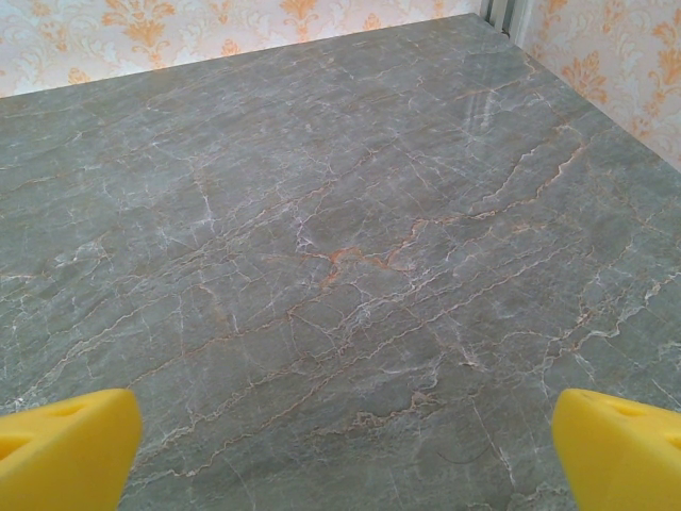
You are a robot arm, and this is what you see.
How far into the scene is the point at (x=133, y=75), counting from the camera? 14.4 in
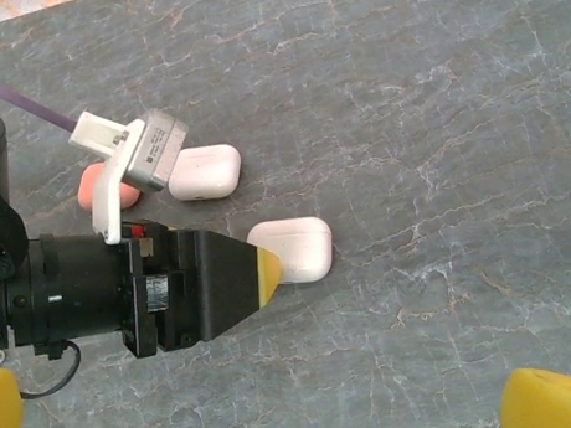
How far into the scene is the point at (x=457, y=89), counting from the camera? 14.1 in
